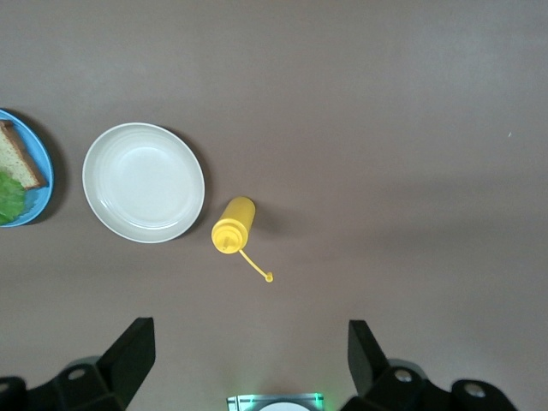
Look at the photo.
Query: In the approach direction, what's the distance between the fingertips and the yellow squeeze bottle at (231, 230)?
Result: approx. 259 mm
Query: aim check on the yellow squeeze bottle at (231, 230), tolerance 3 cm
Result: no
